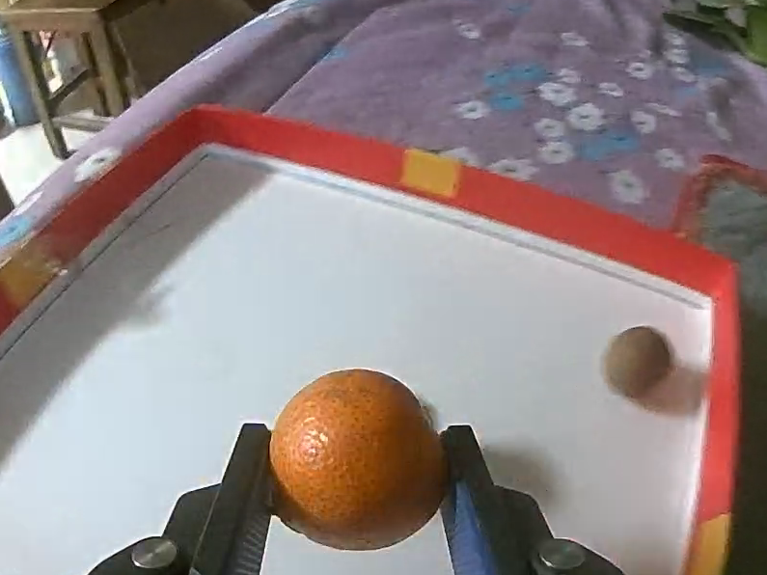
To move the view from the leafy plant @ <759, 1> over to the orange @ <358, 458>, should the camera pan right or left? Left
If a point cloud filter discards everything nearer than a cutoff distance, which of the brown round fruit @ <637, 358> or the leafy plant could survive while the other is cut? The leafy plant
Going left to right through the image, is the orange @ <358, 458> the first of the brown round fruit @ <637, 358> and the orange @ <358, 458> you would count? Yes
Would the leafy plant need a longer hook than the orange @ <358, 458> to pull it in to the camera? Yes
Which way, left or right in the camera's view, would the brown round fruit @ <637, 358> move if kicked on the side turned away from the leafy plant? Right
